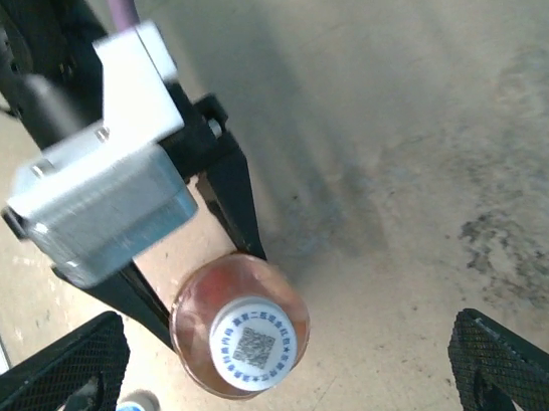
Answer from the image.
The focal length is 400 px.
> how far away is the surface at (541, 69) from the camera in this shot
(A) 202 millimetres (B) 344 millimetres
(B) 344 millimetres
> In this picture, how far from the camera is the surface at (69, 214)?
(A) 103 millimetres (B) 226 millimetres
(A) 103 millimetres
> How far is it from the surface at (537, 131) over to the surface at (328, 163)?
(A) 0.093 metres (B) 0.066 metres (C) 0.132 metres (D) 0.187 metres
(D) 0.187 metres
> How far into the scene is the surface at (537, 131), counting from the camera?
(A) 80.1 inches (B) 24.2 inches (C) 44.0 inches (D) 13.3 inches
(D) 13.3 inches
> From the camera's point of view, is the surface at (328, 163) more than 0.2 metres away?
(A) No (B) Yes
(B) Yes
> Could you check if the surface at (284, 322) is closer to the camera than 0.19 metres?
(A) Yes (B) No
(A) Yes
